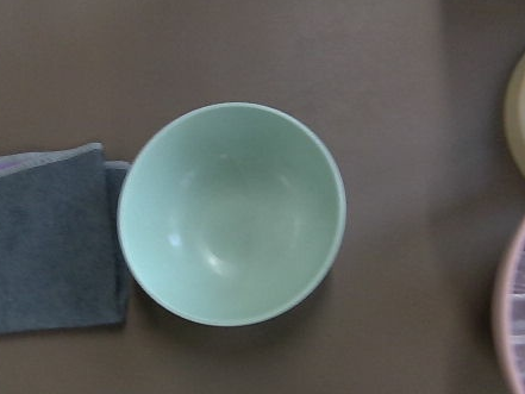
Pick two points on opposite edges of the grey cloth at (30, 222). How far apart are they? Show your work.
Physical size: about 12.6 cm
Edge pixels: (23, 153), (41, 330)
Apparent size = sqrt((41 - 23)^2 + (330 - 153)^2) = 178 px
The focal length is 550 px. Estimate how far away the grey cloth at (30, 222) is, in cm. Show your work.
Depth = focal length * physical size / apparent size = 550 * 12.6 / 178 = 38.9 cm
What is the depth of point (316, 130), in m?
0.38
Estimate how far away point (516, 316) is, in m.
0.28
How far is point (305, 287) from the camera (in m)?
0.32
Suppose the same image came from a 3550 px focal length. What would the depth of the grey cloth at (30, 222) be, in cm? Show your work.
Depth = focal length * physical size / apparent size = 3550 * 12.6 / 178 = 251.3 cm
